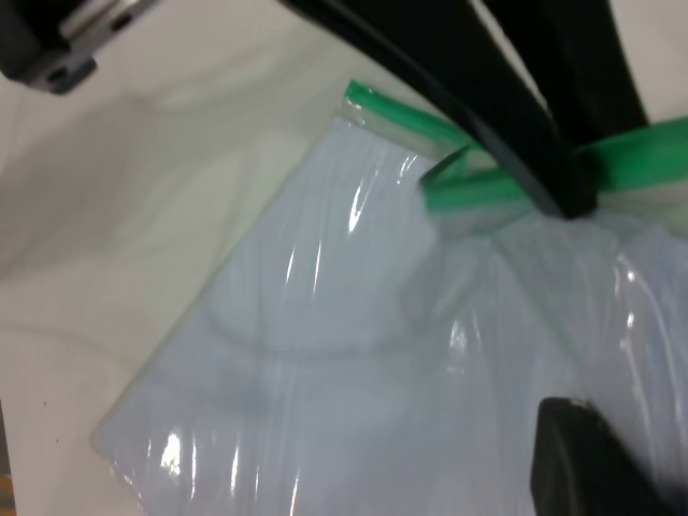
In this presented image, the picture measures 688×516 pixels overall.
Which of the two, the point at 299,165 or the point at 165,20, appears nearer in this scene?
the point at 299,165

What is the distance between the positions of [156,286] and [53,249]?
100 millimetres

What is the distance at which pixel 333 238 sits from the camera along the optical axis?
13.28 inches

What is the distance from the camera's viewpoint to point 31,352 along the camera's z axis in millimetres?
406

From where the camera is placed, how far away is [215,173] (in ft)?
1.278

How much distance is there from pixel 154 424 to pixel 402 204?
6.83 inches

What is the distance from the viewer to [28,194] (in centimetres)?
46.6

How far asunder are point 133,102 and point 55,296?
0.459 feet

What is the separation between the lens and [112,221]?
416 millimetres

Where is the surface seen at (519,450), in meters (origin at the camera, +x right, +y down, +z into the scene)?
(0.072, 0.074, 0.260)

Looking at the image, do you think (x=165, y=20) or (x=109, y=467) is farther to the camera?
(x=165, y=20)

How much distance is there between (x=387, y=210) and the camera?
1.072 ft

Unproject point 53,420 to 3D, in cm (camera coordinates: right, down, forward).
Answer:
(-16.3, 9.0, 37.8)

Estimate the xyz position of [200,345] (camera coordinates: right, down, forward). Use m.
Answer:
(-0.074, 0.044, 0.352)

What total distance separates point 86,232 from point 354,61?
0.202 m

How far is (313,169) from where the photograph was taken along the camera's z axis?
359 millimetres

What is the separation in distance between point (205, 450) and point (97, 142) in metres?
0.238

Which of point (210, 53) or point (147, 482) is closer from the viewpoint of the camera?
point (147, 482)

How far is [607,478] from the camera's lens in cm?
9.9

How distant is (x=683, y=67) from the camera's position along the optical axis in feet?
0.929

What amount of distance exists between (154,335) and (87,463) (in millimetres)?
76
